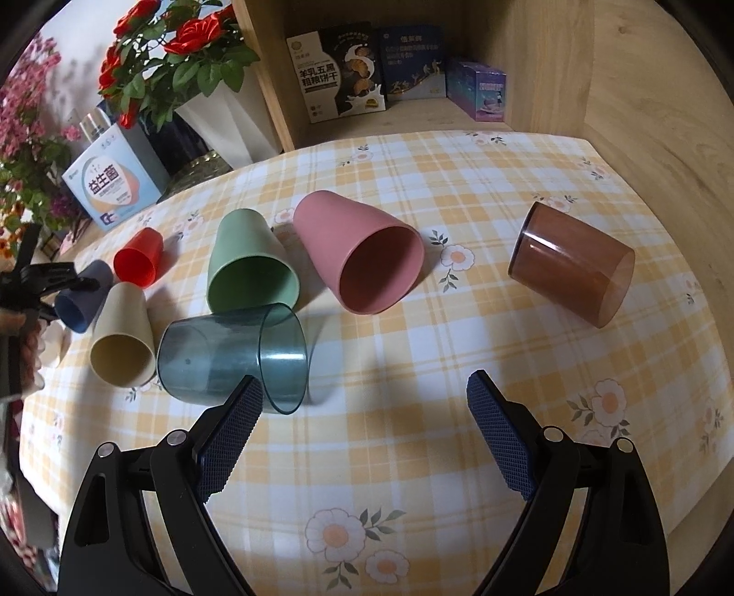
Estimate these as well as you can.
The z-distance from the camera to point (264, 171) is 38.1 cm.
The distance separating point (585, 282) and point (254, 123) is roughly 48.3 cm.
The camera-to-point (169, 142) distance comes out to 50.3 cm.
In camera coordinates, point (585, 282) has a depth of 15.2 cm.
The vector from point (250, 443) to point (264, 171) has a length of 37.3 cm.
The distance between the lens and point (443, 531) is 12.3 cm.
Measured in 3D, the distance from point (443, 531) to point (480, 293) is 17.3 cm.
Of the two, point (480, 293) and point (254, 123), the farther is point (254, 123).
